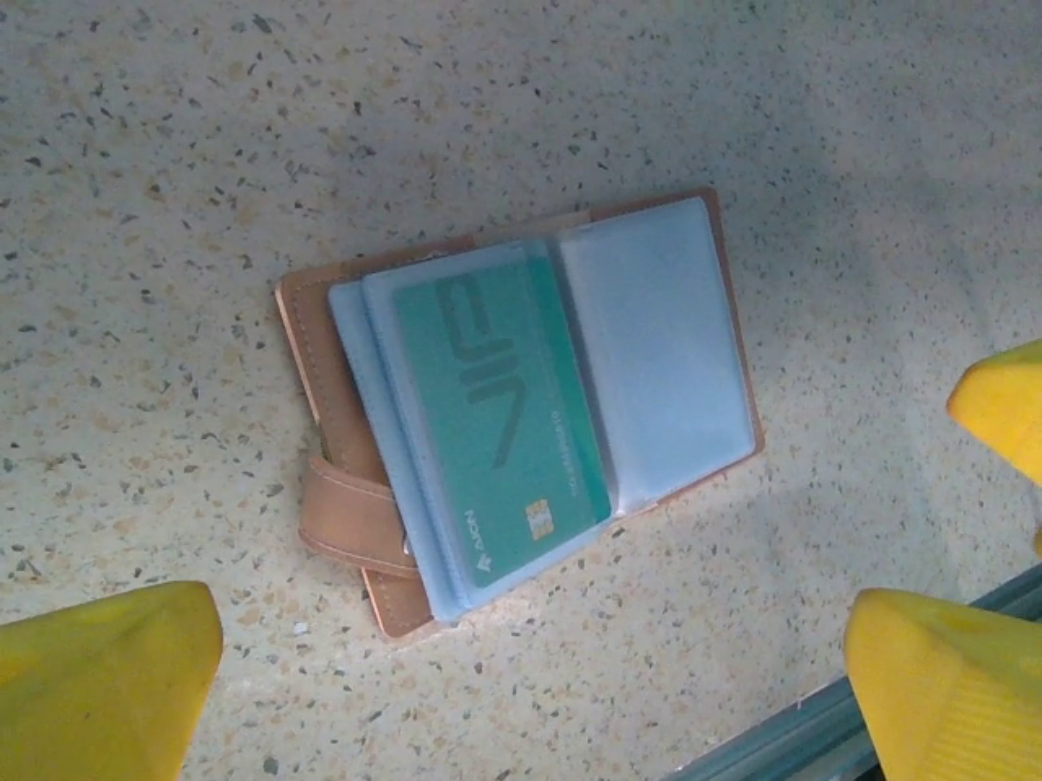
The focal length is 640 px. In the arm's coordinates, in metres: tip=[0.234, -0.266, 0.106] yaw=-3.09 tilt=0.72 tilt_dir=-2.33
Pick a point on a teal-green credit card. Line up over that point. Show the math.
Teal-green credit card: at (497, 415)
Where the gripper would land: (364, 523)
Error right in the image ≈ 0.039 m
Error up in the image ≈ 0.027 m
Image right, in the arm's axes = (cos(yaw), sin(yaw)) = (cos(-3.09), sin(-3.09)) = (-0.999, -0.052)
Image up, in the arm's axes = (-sin(yaw), cos(yaw)) = (0.052, -0.999)
Move = error right × image right + error up × image up = 0.039 × (-0.999, -0.052) + 0.027 × (0.052, -0.999) = (-0.038, -0.029) m
New position = tip + move = (0.234, -0.266) + (-0.038, -0.029) = (0.196, -0.295) m
Distance to move = √((-0.038)² + (-0.029)²) = 0.048 m
Lined up before the move (within 0.02 m)? 0.048 ≥ 0.02, so no
